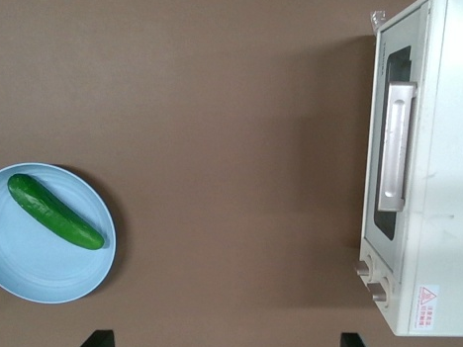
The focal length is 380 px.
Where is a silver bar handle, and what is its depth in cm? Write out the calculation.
Position in the image: (403, 92)
Edge pixels: (388, 210), (403, 82)
Size in the image = √((403 − 388)² + (210 − 82)²) = 129 px
Actual size ≈ 13.2 cm
Distance from the camera = focal length × actual size / size in the image = 380 × 13.2 / 129 = 38.9 cm
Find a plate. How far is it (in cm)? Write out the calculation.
Position in the image: (31, 261)
Edge pixels: (41, 163), (41, 302)
Size in the image = 302 − 163 = 139 px
Actual size ≈ 22.1 cm
Distance from the camera = focal length × actual size / size in the image = 380 × 22.1 / 139 = 60.4 cm
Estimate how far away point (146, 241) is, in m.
0.610
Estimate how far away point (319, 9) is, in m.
0.532
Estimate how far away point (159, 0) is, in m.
0.527
